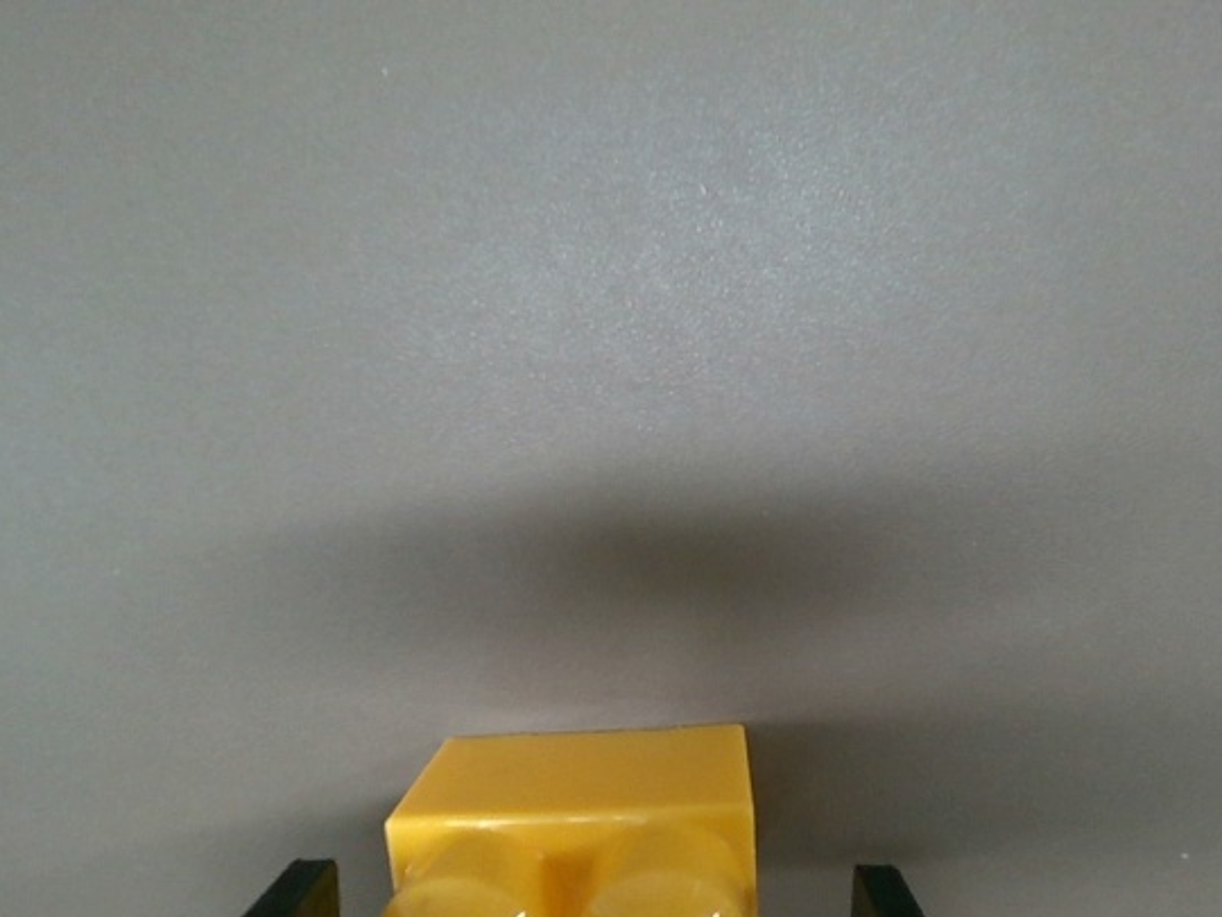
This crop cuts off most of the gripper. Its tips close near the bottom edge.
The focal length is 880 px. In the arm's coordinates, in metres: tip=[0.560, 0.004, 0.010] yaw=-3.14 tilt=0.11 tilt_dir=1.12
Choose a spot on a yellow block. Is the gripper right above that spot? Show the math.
Yellow block: pixel (578, 884)
Where the gripper would land: (599, 885)
Gap right in the picture ≈ -0.002 m
Gap up in the picture ≈ 0.010 m
Picture right, in the arm's axes = (cos(yaw), sin(yaw)) = (cos(-3.14), sin(-3.14)) = (-1.000, -0.002)
Picture up, in the arm's axes = (-sin(yaw), cos(yaw)) = (0.002, -1.000)
Move = gap right × picture right + gap up × picture up = -0.002 × (-1.000, -0.002) + 0.010 × (0.002, -1.000) = (0.002, -0.010) m
Target = tip + move = (0.560, 0.004) + (0.002, -0.010) = (0.562, -0.006) m
Distance to move = √(0.002² + (-0.010)²) = 0.010 m
Lined up (within 0.02 m)? 0.010 < 0.02, so yes
